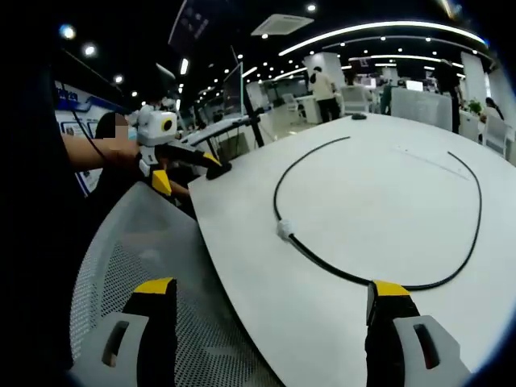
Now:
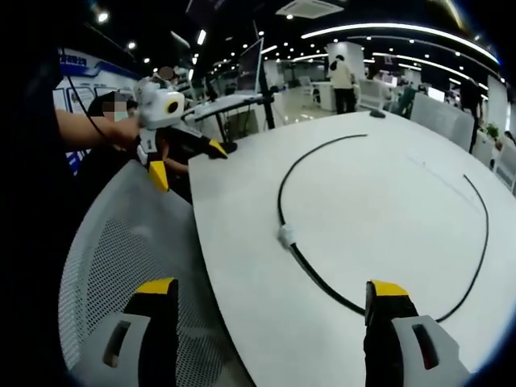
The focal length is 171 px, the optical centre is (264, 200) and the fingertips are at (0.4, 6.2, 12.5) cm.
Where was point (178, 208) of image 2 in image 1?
[184, 225]
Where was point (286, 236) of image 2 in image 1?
[283, 228]
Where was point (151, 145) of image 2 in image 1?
[152, 158]
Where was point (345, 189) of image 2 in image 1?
[336, 185]
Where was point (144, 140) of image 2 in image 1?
[145, 155]
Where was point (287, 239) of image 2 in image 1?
[285, 231]
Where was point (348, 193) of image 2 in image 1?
[339, 188]
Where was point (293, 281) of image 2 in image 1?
[295, 269]
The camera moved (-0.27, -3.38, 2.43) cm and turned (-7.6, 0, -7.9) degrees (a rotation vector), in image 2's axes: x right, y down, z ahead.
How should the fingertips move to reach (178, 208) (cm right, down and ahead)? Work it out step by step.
Match in image 1: (184, 225)
Lens distortion: small
Without the rotation = (184, 225) rotated by (7.6, 0, 7.9) degrees = (183, 191)
Parallax in y = 191 - 208 = -17 px
Pixels from centre = 191 - 200 = -9 px
Depth = (focal length * move down - pixels from centre * move ahead) / parallax = (171 * (-3.38) - (-9) * 2.43) / (-17) = (-577.98 - (-21.87)) / (-17) = -556.11 / (-17) = 32.7 cm
Right of the camera ≈ -18.1 cm
Down from the camera ≈ 1.7 cm
Offset = (right, down, depth) - fingertips = (-18.1, 1.7, 32.7) - (0.4, 6.2, 12.5) = (-18.5, -4.5, 20.2) cm
Between the fingers? no
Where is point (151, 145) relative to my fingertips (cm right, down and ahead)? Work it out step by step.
Match in image 1: (152, 158)
Lens distortion: too large to triangulate
Estimated depth ≈ 21.7 cm
Right of the camera ≈ -18.0 cm
Down from the camera ≈ -8.7 cm
Offset = (right, down, depth) - fingertips = (-18.0, -8.7, 21.7) - (0.4, 6.2, 12.5) = (-18.4, -14.9, 9.2) cm
Between the fingers? no
